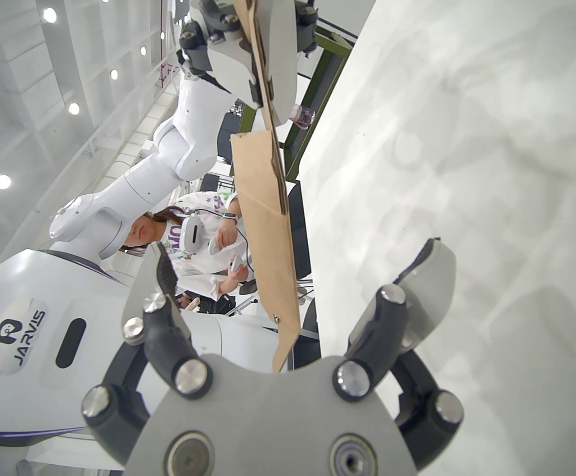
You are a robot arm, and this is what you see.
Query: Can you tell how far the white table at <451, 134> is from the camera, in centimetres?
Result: 20.2
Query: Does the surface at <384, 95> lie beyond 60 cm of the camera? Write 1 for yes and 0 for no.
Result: 0
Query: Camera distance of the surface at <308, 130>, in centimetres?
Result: 106.8
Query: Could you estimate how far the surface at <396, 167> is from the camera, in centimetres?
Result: 27.0
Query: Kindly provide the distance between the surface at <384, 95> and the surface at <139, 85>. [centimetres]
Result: 654.8
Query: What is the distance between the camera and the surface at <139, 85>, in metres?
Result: 4.824
